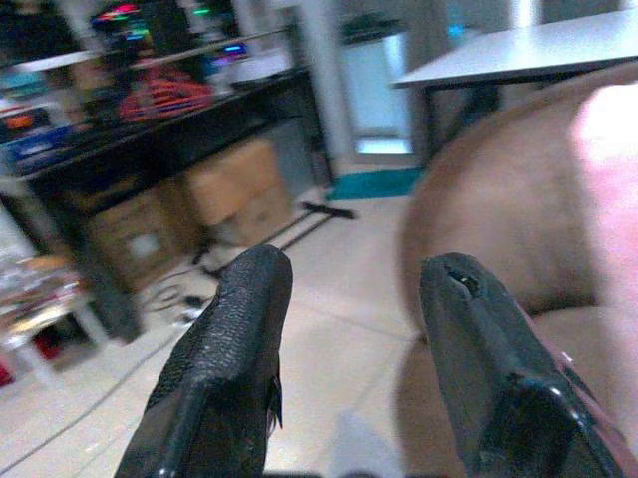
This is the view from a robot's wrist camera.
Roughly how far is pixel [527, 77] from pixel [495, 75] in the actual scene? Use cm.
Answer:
roughly 6.4 centimetres
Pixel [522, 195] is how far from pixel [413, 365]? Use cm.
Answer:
roughly 33.7 centimetres
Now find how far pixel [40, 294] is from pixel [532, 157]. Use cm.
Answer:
roughly 147.2 centimetres
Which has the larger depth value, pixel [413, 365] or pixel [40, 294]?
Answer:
pixel [40, 294]
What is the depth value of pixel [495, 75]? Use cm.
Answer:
roughly 89.2 centimetres
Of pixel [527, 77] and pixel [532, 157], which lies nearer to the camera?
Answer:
pixel [532, 157]
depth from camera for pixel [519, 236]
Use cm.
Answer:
roughly 67.2 centimetres
